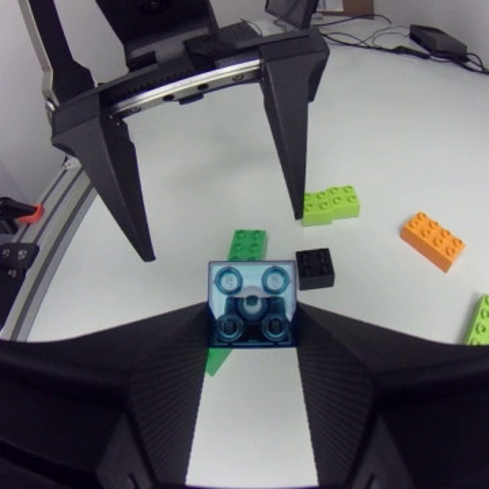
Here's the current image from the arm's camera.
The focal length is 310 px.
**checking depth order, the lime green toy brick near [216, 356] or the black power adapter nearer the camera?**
The lime green toy brick.

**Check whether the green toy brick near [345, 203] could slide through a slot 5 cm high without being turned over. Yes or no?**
Yes.

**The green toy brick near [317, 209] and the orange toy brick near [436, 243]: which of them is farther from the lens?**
The green toy brick.

